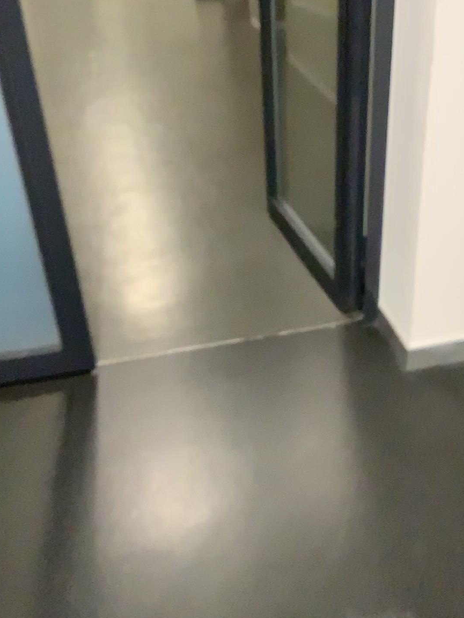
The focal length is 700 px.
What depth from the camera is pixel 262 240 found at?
294 centimetres

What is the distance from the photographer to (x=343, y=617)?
4.87 ft

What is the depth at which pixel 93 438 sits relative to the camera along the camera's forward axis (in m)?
2.00

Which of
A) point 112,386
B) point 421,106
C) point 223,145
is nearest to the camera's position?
point 421,106

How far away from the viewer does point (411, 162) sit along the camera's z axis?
1.83m

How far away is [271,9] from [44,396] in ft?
5.50

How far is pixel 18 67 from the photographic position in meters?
1.78

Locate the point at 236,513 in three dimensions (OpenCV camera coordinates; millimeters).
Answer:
(11, 496, 1741)

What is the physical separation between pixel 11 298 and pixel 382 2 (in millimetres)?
1480

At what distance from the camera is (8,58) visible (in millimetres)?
1740

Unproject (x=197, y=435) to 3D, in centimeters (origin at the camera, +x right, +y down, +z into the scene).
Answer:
(-10, 35, 198)

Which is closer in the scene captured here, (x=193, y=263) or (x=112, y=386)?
(x=112, y=386)

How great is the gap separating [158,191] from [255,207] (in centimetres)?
53

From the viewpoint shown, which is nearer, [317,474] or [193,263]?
[317,474]

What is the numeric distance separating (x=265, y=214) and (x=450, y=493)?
171 cm

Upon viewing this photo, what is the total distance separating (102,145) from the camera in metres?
4.07

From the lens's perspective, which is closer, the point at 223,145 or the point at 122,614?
the point at 122,614

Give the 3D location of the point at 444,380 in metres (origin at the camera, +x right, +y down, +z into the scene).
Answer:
(0.64, 0.21, 2.10)

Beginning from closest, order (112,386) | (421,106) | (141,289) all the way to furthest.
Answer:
(421,106)
(112,386)
(141,289)

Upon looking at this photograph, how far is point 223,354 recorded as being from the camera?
2.30m

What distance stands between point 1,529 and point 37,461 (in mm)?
223

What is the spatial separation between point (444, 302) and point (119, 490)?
106 centimetres

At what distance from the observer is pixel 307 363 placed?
222cm
